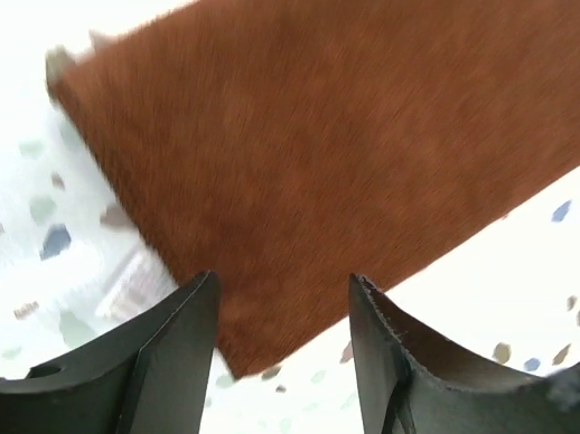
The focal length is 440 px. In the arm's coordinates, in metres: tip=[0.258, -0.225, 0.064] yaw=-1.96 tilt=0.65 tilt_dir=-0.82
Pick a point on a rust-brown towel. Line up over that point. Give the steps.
Rust-brown towel: at (333, 119)
Going straight down, the gripper lands at: (256, 242)
Error right in the picture ≈ 0.034 m
Error up in the picture ≈ 0.051 m
Picture right, in the arm's axes = (cos(yaw), sin(yaw)) = (cos(-1.96), sin(-1.96)) = (-0.379, -0.925)
Picture up, in the arm's axes = (-sin(yaw), cos(yaw)) = (0.925, -0.379)
Move = error right × picture right + error up × picture up = 0.034 × (-0.379, -0.925) + 0.051 × (0.925, -0.379) = (0.034, -0.051) m
Target = tip + move = (0.258, -0.225) + (0.034, -0.051) = (0.292, -0.276) m
Length of the move = √(0.034² + (-0.051)²) = 0.061 m
Already lined up (within 0.02 m)? 0.061 ≥ 0.02, so no
